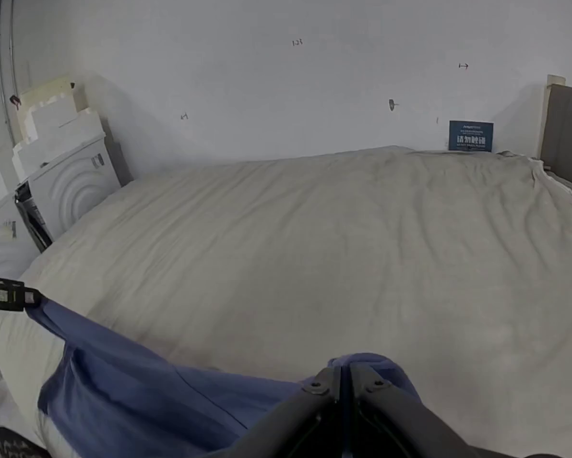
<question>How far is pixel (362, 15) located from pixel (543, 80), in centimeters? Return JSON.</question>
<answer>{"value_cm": 72.3}</answer>
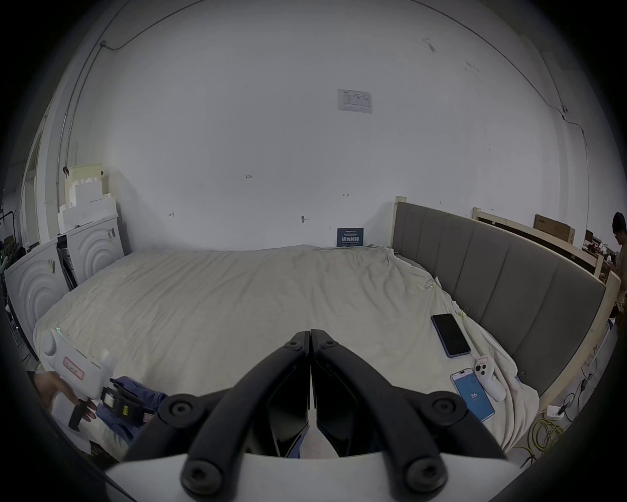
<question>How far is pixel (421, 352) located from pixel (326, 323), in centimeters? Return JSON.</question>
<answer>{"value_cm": 28.1}</answer>
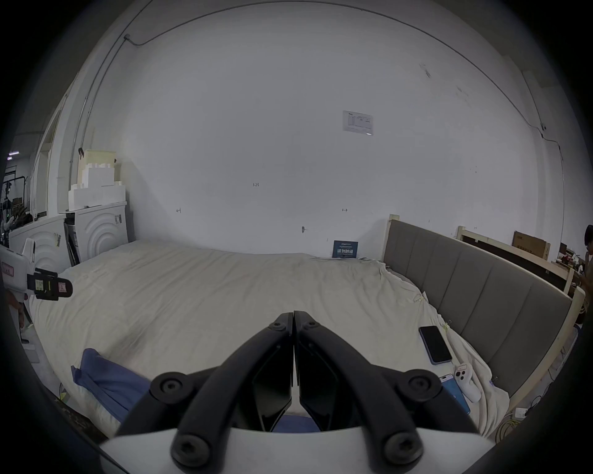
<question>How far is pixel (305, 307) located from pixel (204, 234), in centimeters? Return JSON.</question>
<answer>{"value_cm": 99.4}</answer>
